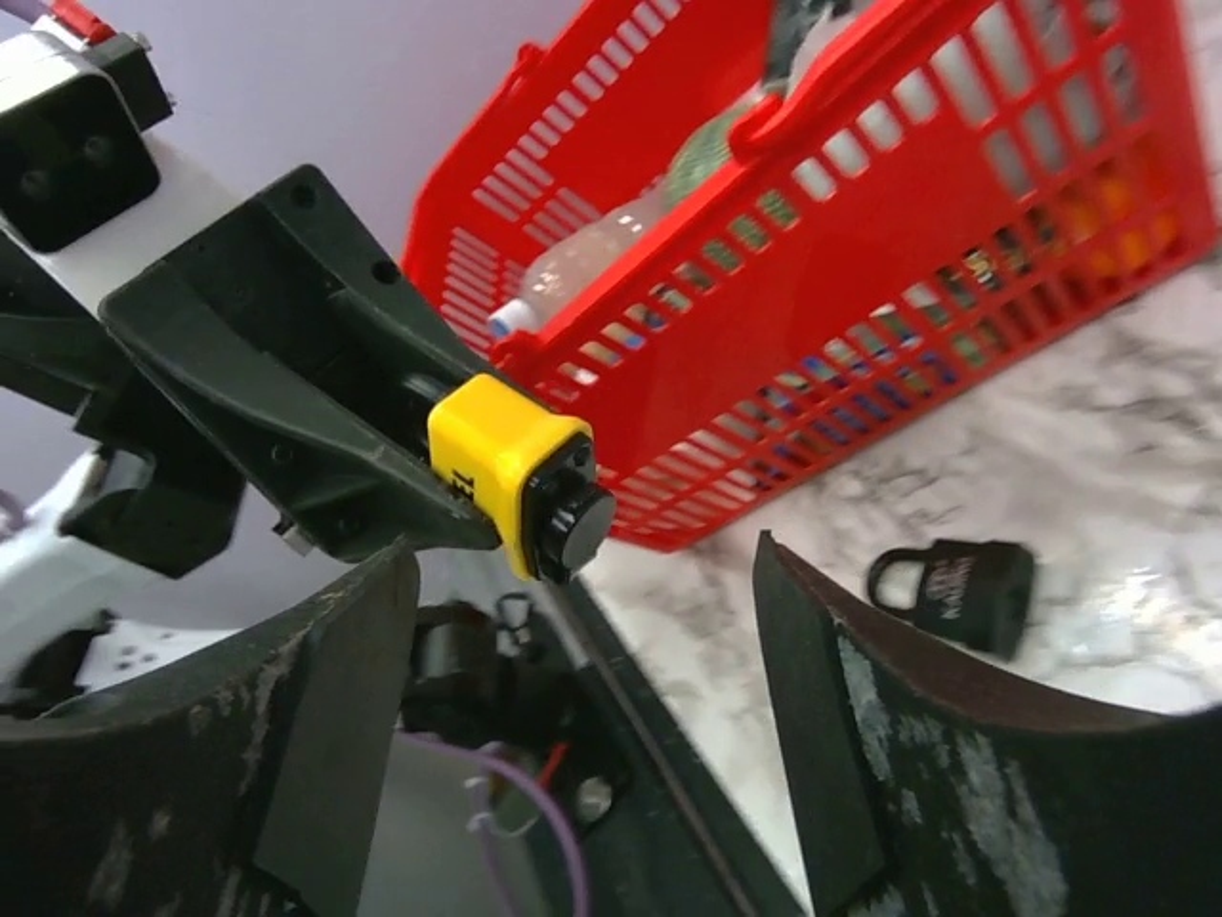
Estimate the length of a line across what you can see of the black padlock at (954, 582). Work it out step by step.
Real size: about 8.3 cm
Opposite edges: (879, 558), (1028, 607)
Size in pixels = sqrt((1028 - 879)^2 + (607 - 558)^2) = 157 px
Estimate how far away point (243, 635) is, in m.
0.10
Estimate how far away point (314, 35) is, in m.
0.57
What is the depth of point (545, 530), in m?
0.18
